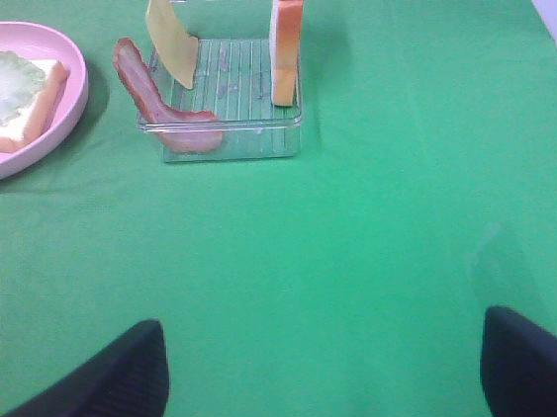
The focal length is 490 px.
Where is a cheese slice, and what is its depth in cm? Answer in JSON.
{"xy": [170, 44], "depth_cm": 46.9}
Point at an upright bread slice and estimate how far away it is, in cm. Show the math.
Location: (285, 50)
Endpoints: (271, 51), (299, 53)
Size in the image = √((299 − 271)² + (53 − 51)²) = 28 px
Physical size ≈ 2.4 cm
Distance from the camera = focal length × physical size ÷ size in the image = 490 × 2.4 ÷ 28 = 42.0 cm
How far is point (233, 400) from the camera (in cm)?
32.3
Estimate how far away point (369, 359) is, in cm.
33.8
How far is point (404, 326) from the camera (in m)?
0.35
